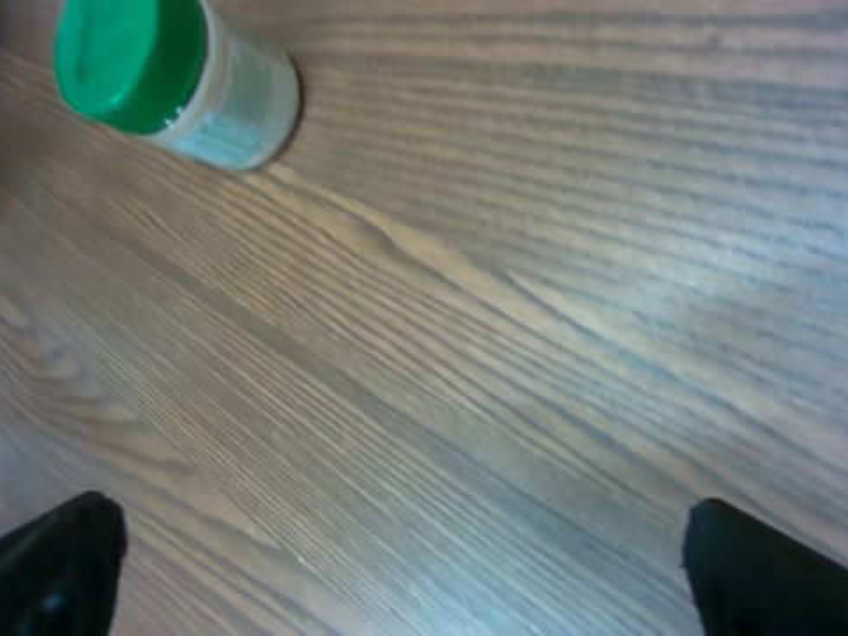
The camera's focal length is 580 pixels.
I want to know the distance between the gripper fingertips and the green-lidded jar. Tell me briefly.
Answer: Measured at the fingertips, my distance to the green-lidded jar is 199 mm.
